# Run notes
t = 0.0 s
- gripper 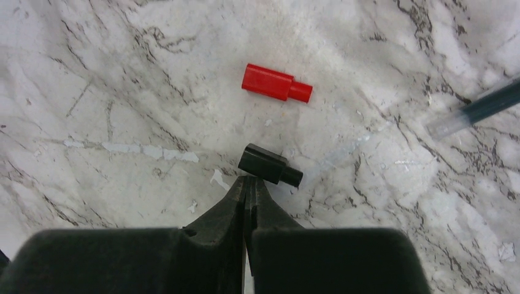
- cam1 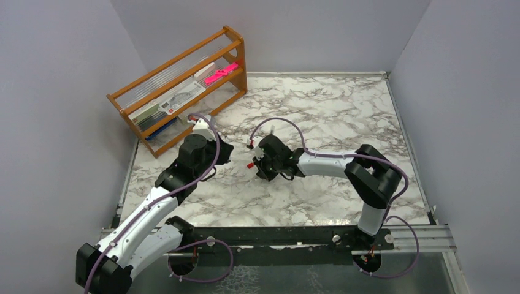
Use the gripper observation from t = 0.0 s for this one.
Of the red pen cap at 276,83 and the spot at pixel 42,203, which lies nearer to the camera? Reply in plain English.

The closer one is the red pen cap at 276,83.

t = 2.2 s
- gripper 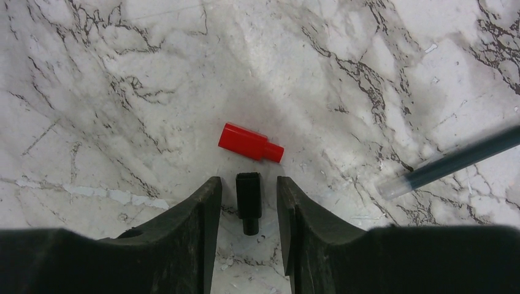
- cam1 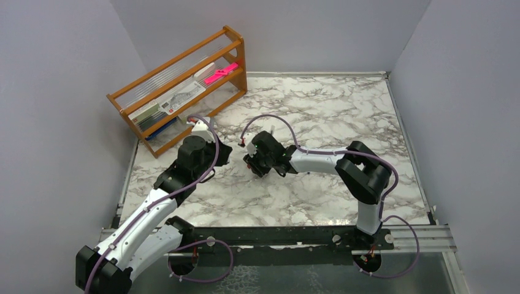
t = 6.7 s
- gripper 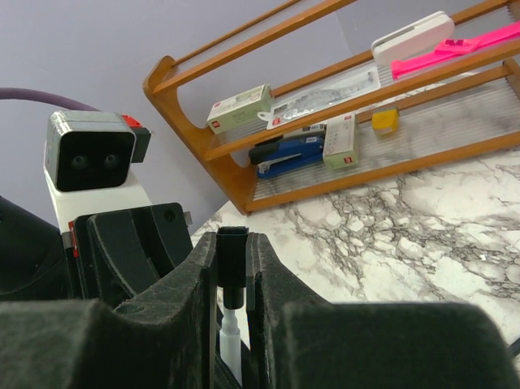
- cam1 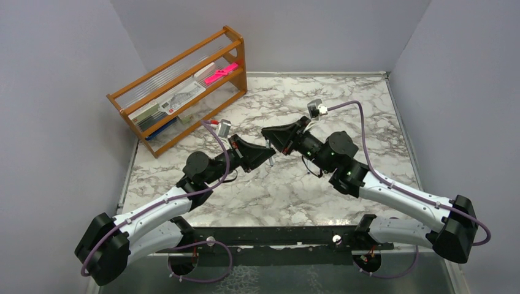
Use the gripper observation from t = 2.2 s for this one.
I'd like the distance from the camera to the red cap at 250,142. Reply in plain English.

Estimated at 13.8 cm.

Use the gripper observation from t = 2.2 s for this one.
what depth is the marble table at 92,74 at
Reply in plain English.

About 14.4 cm from the camera.

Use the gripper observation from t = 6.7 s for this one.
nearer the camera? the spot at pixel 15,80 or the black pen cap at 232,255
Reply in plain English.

The black pen cap at 232,255 is closest.

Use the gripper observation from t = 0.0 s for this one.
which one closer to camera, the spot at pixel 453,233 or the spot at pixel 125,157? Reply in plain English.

The spot at pixel 453,233, it seems.

